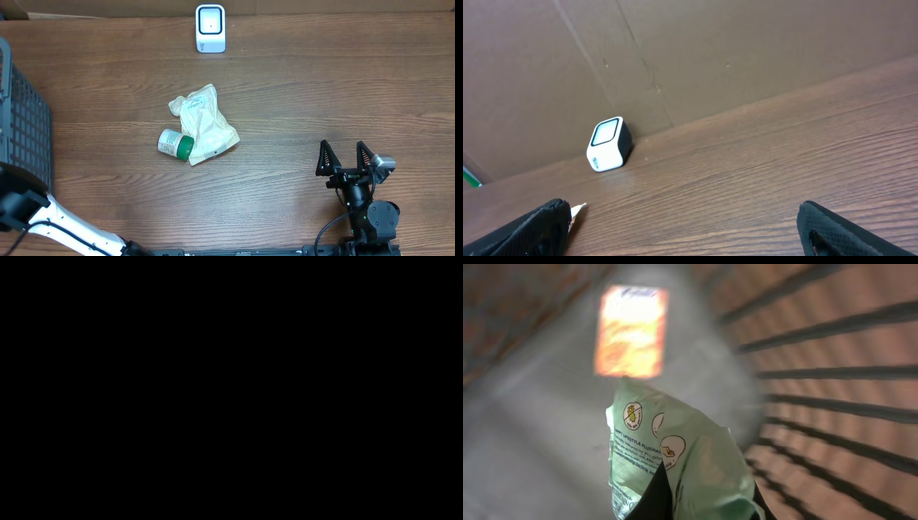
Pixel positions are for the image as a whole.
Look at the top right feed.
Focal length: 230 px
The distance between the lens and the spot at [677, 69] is five hundred ninety-two millimetres.
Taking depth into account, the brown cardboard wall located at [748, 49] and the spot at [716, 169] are three hundred seven millimetres apart.
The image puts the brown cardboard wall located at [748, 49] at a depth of five hundred forty-nine millimetres.
